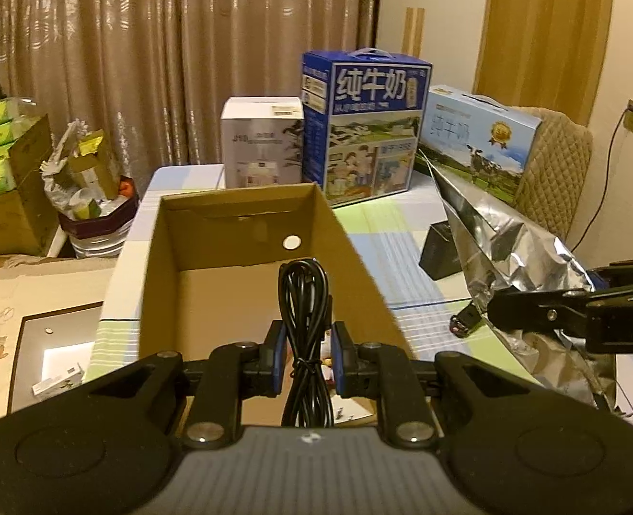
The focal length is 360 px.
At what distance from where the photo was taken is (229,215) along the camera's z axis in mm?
472

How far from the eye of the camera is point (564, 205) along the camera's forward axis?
37.72 inches

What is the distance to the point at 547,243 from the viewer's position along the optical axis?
15.7 cm

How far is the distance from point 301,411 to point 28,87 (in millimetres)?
1939

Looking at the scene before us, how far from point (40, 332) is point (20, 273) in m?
0.381

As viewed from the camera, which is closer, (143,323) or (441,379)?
(441,379)

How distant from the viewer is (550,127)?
31.84 inches

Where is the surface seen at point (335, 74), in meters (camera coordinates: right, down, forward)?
(0.031, -0.284, 0.504)

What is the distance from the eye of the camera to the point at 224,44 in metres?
1.308

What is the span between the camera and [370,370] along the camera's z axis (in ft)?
0.321

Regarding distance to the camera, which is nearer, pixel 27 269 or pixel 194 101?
pixel 27 269

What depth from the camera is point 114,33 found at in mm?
1140

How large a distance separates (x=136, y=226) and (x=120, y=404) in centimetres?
60.6

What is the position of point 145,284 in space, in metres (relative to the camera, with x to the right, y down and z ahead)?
(-0.159, 0.026, 0.305)

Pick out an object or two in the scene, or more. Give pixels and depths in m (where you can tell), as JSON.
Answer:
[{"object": "coiled black cable", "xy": [304, 303]}, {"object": "blue milk carton", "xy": [365, 125], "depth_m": 0.592}, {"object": "open cardboard box", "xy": [243, 246], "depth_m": 0.510}]

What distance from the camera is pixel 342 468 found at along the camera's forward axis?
5.3 centimetres

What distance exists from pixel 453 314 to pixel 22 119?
1483mm

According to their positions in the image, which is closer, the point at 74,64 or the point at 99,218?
the point at 99,218
